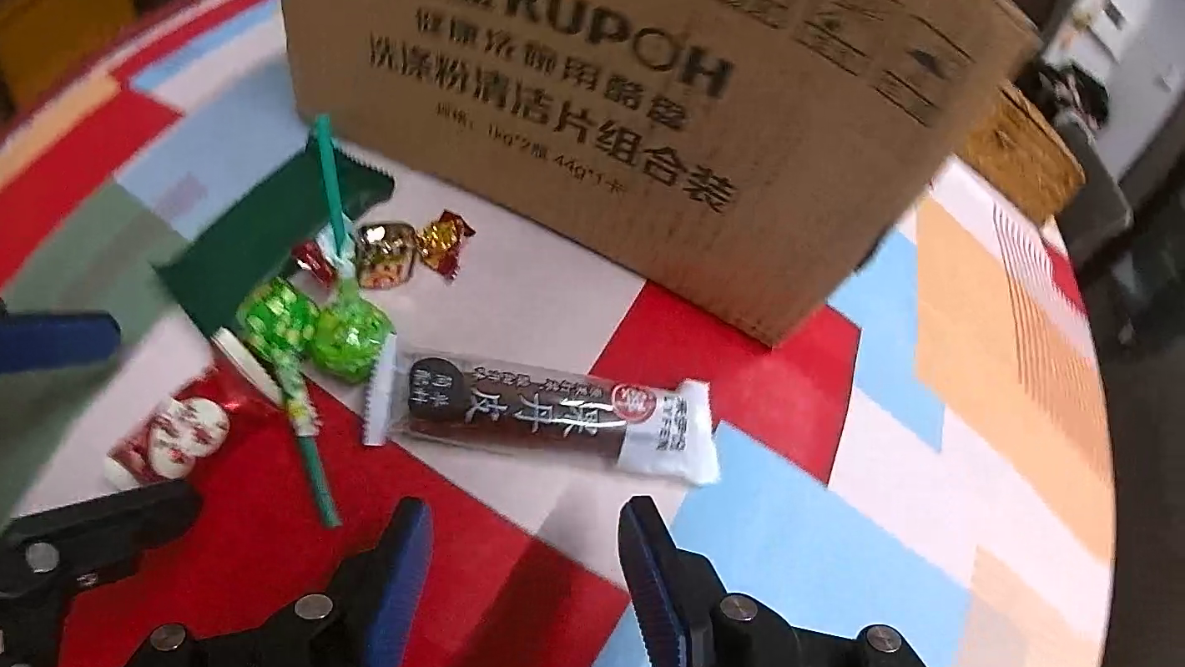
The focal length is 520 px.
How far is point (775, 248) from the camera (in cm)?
14.0
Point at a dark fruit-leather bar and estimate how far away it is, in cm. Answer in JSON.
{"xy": [534, 418], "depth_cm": 14.2}
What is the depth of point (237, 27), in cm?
25.7
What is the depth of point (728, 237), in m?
0.148
